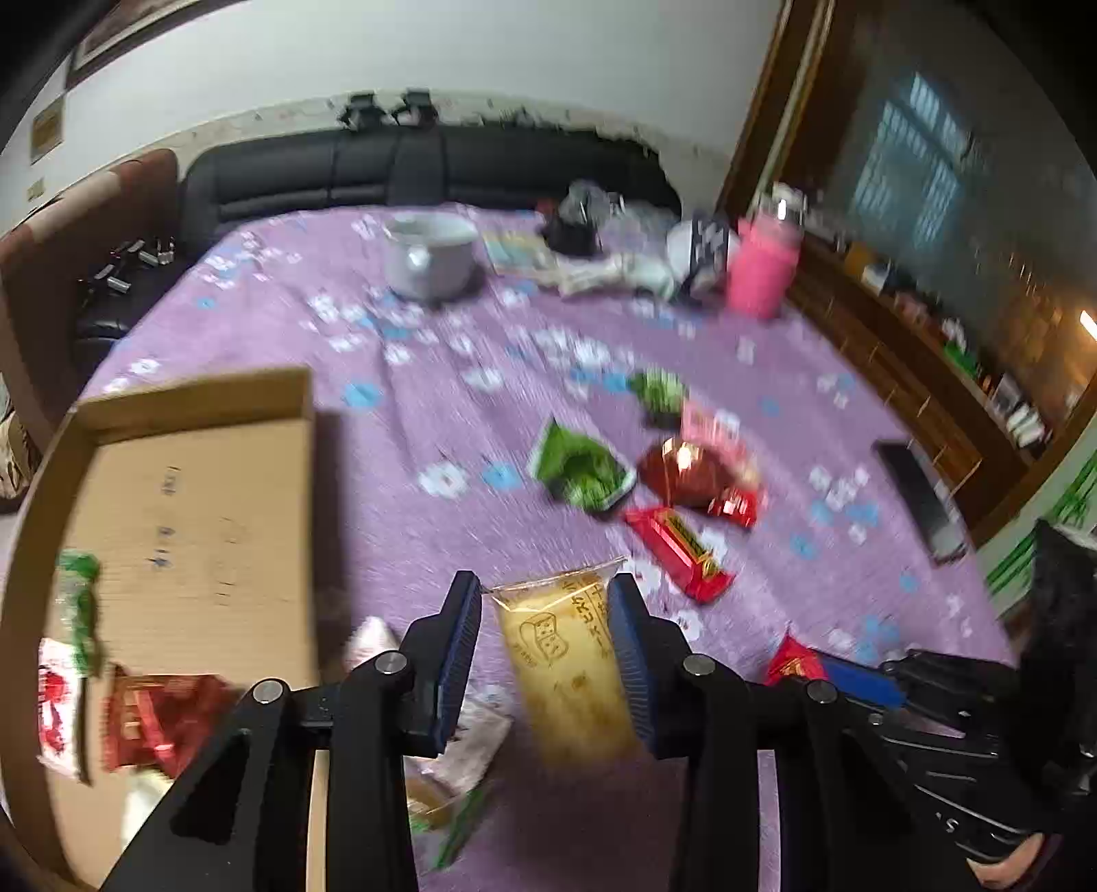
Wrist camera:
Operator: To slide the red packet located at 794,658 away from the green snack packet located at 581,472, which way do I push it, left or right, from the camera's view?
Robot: Right
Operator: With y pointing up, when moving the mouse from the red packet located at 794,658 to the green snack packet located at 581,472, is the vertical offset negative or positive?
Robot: Positive
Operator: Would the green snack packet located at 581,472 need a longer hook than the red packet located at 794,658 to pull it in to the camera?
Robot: Yes
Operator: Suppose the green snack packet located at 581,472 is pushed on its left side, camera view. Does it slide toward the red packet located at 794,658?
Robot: Yes
